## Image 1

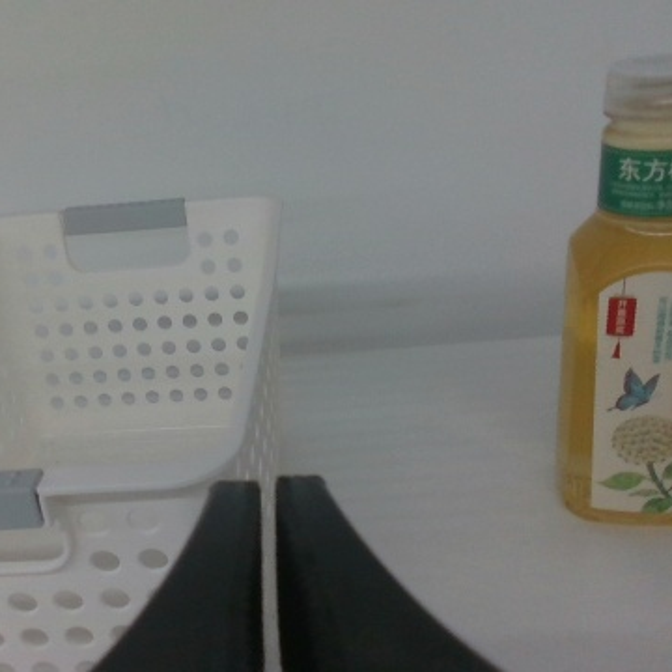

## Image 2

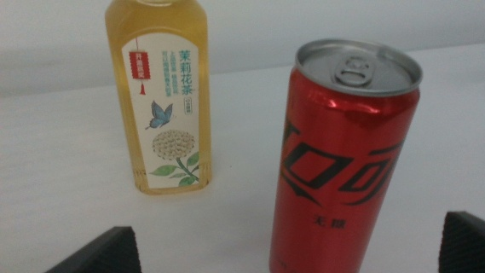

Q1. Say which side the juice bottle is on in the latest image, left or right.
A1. Left.

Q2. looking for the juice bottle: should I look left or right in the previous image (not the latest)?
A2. Right.

